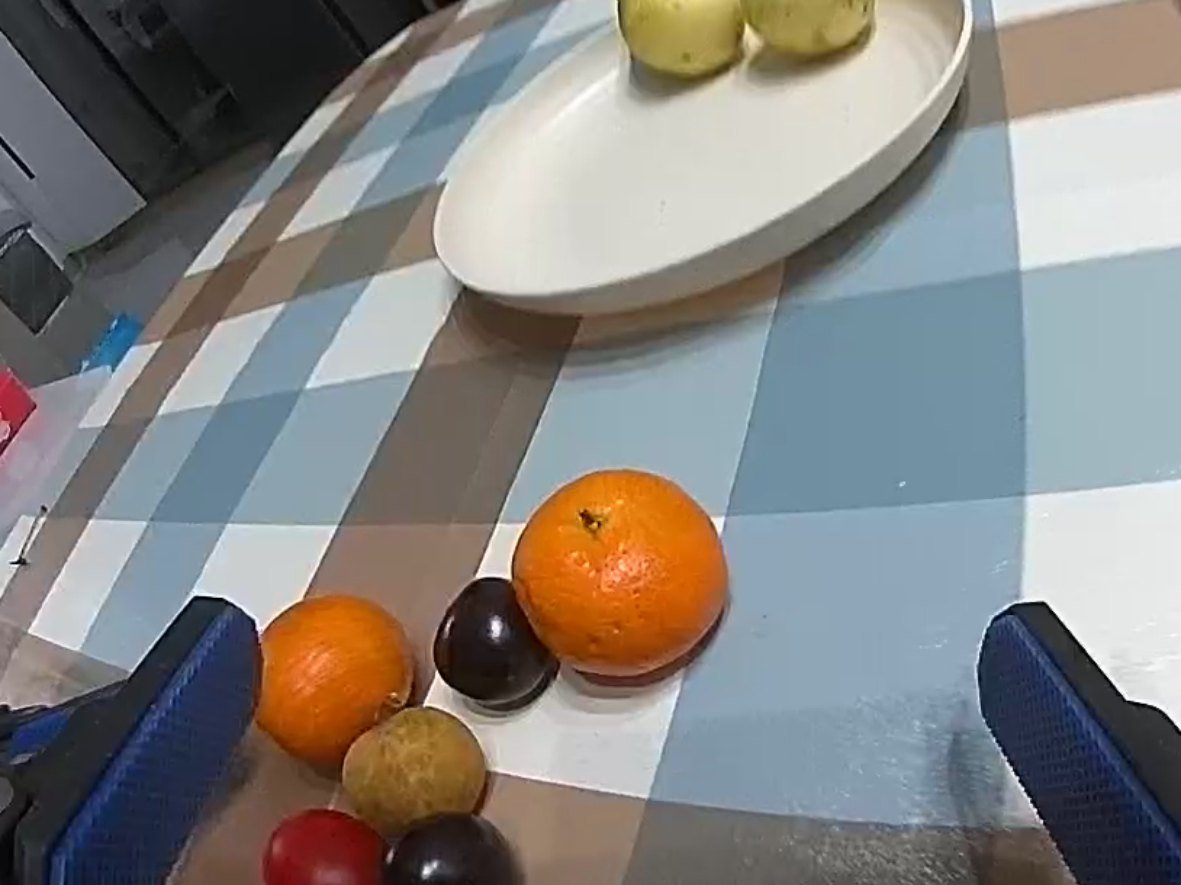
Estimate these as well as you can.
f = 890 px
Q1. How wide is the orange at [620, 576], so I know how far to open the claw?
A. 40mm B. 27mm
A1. A.

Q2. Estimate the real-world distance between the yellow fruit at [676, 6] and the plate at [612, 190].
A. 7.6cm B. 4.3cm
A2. A.

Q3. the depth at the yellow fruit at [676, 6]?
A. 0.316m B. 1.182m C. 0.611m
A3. A.

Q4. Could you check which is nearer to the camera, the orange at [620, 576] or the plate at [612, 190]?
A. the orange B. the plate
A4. A.

